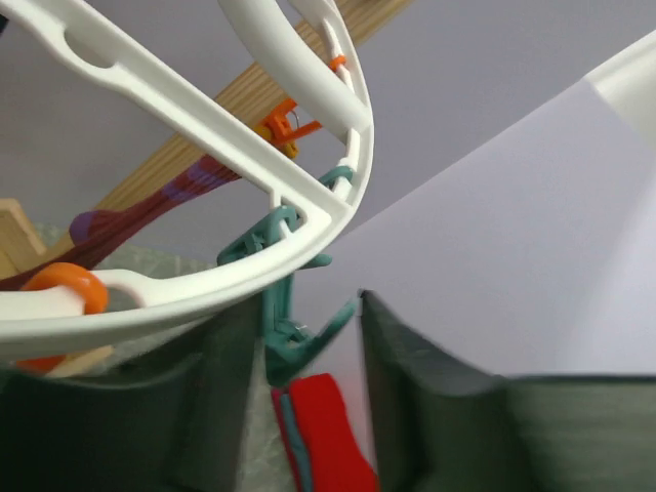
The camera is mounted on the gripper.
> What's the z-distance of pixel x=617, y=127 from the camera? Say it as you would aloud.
eighty-two centimetres
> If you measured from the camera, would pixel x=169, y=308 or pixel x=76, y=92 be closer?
pixel x=169, y=308
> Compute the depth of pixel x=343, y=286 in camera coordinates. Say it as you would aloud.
one hundred three centimetres
